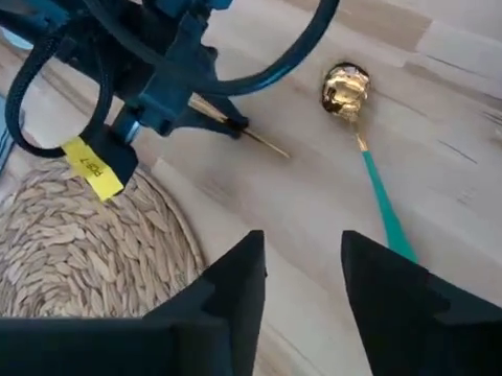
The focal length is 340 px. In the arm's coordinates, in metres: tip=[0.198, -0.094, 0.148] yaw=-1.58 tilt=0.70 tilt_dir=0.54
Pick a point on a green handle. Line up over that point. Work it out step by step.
Green handle: pixel (386, 204)
Going straight down, the gripper lands at: (374, 258)
Error right in the picture ≈ 0.012 m
Error up in the picture ≈ 0.039 m
Picture right, in the arm's axes = (cos(yaw), sin(yaw)) = (cos(-1.58), sin(-1.58)) = (-0.009, -1.000)
Picture up, in the arm's axes = (-sin(yaw), cos(yaw)) = (1.000, -0.009)
Move = error right × picture right + error up × picture up = 0.012 × (-0.009, -1.000) + 0.039 × (1.000, -0.009) = (0.039, -0.012) m
Target = tip + move = (0.198, -0.094) + (0.039, -0.012) = (0.237, -0.106) m
Length of the move = √(0.039² + (-0.012)²) = 0.041 m
Lined up before moving (within 0.02 m)? 0.041 ≥ 0.02, so no
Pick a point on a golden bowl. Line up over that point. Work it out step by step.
Golden bowl: pixel (344, 89)
Going straight down, the gripper lands at: (374, 258)
Error right in the picture ≈ -0.013 m
Error up in the picture ≈ 0.133 m
Picture right, in the arm's axes = (cos(yaw), sin(yaw)) = (cos(-1.58), sin(-1.58)) = (-0.009, -1.000)
Picture up, in the arm's axes = (-sin(yaw), cos(yaw)) = (1.000, -0.009)
Move = error right × picture right + error up × picture up = -0.013 × (-0.009, -1.000) + 0.133 × (1.000, -0.009) = (0.133, 0.012) m
Target = tip + move = (0.198, -0.094) + (0.133, 0.012) = (0.331, -0.082) m
Length of the move = √(0.133² + 0.012²) = 0.134 m
Lined up before moving (within 0.02 m)? 0.134 ≥ 0.02, so no
